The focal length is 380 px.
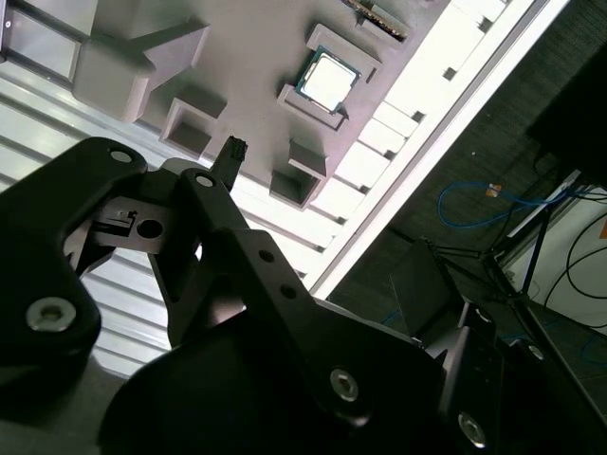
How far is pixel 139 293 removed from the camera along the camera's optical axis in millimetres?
429

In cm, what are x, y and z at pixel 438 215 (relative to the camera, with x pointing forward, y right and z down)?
(138.2, 50.2, -3.7)

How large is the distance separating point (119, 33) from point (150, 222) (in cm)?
24.5

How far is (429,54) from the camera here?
28.9 centimetres

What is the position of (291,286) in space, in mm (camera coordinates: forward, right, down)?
(82, -2, 13)

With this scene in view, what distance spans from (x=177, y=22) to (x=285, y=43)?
80mm

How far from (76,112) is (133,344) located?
0.969 feet

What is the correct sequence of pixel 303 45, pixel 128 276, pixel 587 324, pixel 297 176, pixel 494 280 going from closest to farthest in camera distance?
pixel 303 45 < pixel 297 176 < pixel 128 276 < pixel 494 280 < pixel 587 324

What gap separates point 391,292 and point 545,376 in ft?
5.038

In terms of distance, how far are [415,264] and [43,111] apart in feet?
1.103

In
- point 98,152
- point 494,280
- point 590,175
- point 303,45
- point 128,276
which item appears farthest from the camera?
point 494,280

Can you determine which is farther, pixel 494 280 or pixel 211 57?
pixel 494 280

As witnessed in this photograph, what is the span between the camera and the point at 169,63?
0.223 meters

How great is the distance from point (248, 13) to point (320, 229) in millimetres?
201

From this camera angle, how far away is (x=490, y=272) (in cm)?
126.9

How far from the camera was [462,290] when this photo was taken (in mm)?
1519

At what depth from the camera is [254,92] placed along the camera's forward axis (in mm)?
300

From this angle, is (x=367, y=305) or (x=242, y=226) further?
(x=367, y=305)

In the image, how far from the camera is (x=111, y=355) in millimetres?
487

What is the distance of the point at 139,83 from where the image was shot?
0.164 meters

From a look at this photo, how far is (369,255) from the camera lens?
1.482 metres

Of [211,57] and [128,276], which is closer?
[211,57]

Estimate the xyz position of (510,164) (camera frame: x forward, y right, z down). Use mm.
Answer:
(1260, 704, -207)
